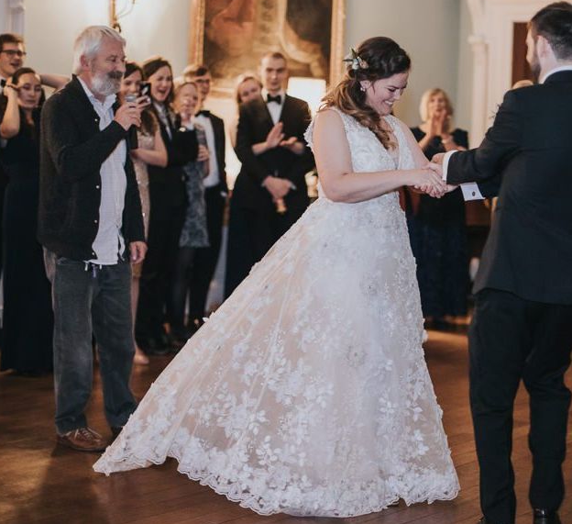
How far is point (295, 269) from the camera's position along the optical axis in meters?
4.04

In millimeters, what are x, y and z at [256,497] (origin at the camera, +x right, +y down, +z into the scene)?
(-97, 769, 3854)

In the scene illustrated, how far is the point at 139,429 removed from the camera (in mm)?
4222

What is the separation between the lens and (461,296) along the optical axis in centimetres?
813

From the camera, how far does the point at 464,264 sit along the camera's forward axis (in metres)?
8.11

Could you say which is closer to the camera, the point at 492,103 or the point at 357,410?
the point at 357,410

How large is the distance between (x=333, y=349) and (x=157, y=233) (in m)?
2.88

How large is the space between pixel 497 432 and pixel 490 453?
0.07m

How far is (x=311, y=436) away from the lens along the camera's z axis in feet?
12.7

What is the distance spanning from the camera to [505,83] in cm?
965

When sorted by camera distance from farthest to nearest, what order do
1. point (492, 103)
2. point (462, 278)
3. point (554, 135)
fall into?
point (492, 103), point (462, 278), point (554, 135)

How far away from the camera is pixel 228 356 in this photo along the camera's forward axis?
4115 mm

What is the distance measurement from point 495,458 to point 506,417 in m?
0.13

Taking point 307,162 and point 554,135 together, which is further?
point 307,162

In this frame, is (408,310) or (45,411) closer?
(408,310)

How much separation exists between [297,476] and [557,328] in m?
0.99

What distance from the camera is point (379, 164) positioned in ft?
13.0

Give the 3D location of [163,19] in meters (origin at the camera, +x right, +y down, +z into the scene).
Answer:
(-0.84, -1.67, 8.10)

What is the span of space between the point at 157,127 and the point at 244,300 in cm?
243

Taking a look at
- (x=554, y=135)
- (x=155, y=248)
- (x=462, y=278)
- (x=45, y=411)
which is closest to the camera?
(x=554, y=135)

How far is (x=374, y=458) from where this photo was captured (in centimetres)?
392

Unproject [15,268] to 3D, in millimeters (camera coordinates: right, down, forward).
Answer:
(-1398, 33, 6088)

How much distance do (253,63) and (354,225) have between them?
485 centimetres
